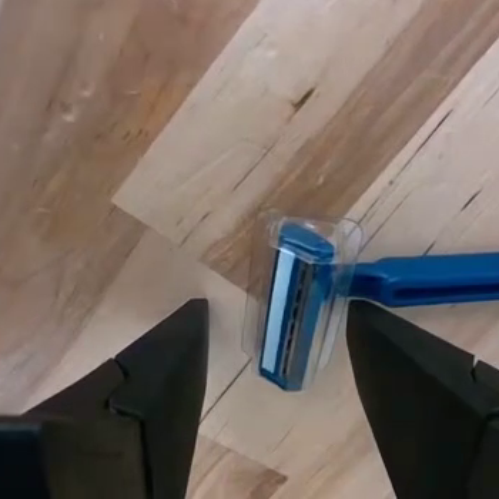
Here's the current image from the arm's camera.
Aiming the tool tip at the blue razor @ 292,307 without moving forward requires 0.1 in to the right and 0.4 in up.
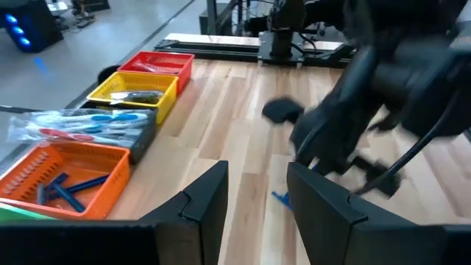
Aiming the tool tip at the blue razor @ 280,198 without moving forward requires 2.1 in to the right and 6.2 in down.
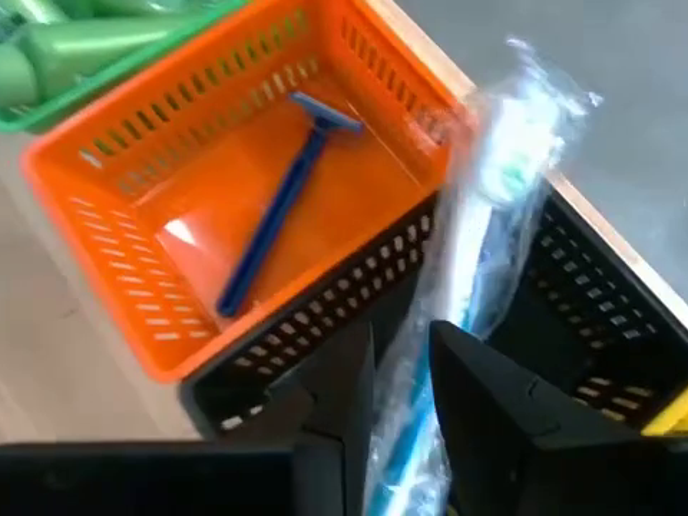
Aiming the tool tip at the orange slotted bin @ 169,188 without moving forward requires 4.3 in to the left and 0.2 in up.
